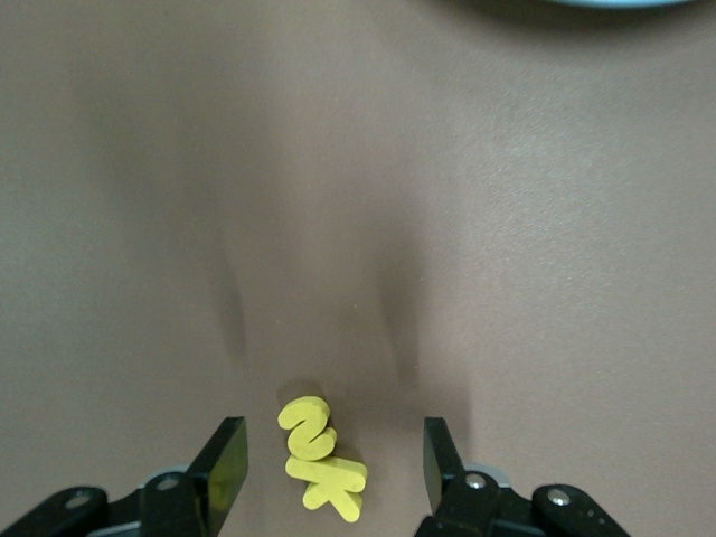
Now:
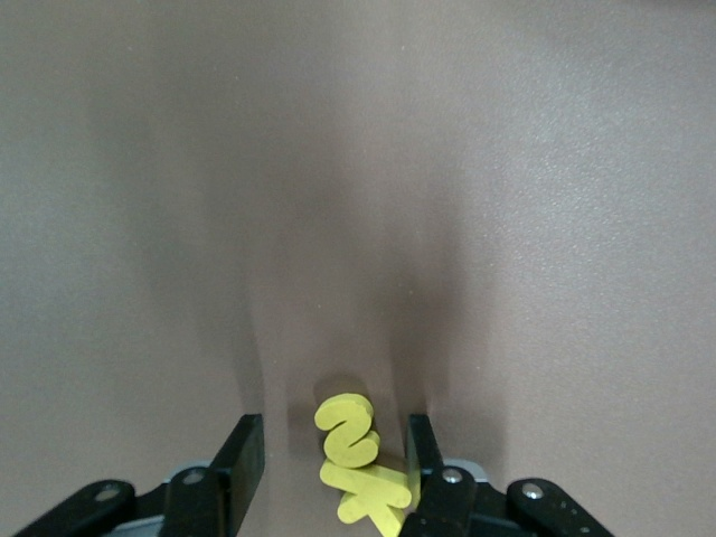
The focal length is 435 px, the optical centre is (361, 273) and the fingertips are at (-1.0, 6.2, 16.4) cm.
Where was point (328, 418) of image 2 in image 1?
[290, 419]
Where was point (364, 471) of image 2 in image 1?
[323, 463]
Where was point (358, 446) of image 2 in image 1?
[317, 441]
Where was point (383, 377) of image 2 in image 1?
[336, 380]
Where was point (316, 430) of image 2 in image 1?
[279, 429]
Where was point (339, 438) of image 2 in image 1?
[300, 435]
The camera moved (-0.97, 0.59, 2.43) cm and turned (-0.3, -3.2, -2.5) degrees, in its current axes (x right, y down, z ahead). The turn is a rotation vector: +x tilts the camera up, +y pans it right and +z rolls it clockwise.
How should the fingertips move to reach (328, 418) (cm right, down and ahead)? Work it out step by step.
Same point in image 1: (290, 419)
Lens distortion: small
With the camera's turn undone = (290, 419) rotated by (0.3, 3.2, 2.5) degrees = (309, 413)
Parallax in x = 309 - 328 = -19 px
Pixels from centre = 309 - 361 = -52 px
Depth = (focal length * move right - pixels from centre * move ahead) / parallax = (435 * (-0.97) - (-52) * 2.43) / (-19) = (-421.95 - (-126.36)) / (-19) = -295.59 / (-19) = 15.6 cm
Right of the camera = (x - centre x) * depth / focal length = (328 - 361) * 15.6 / 435 = -1.2 cm
Down from the camera = (y - centre y) * depth / focal length = (418 - 273) * 15.6 / 435 = 5.2 cm
Offset = (right, down, depth) - fingertips = (-1.2, 5.2, 15.6) - (-1.0, 6.2, 16.4) = (-0.2, -1.0, -0.8) cm
If I closed now, would that point be between the fingertips? maybe
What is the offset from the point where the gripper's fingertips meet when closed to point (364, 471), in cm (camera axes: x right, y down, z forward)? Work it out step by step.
Same point in image 1: (323, 463)
Lens distortion: small
With the camera's turn undone = (323, 463) rotated by (0.3, 3.2, 2.5) degrees = (339, 458)
Parallax in x = 339 - 364 = -25 px
Pixels from centre = 339 - 361 = -22 px
Depth = (focal length * move right - pixels from centre * move ahead) / parallax = (435 * (-0.97) - (-22) * 2.43) / (-25) = (-421.95 - (-53.46)) / (-25) = -368.49 / (-25) = 14.7 cm
Right of the camera = (x - centre x) * depth / focal length = (364 - 361) * 14.7 / 435 = 0.1 cm
Down from the camera = (y - centre y) * depth / focal length = (471 - 273) * 14.7 / 435 = 6.7 cm
Offset = (right, down, depth) - fingertips = (0.1, 6.7, 14.7) - (-1.0, 6.2, 16.4) = (1.1, 0.5, -1.7) cm
If I closed now, would that point be between the fingertips? yes
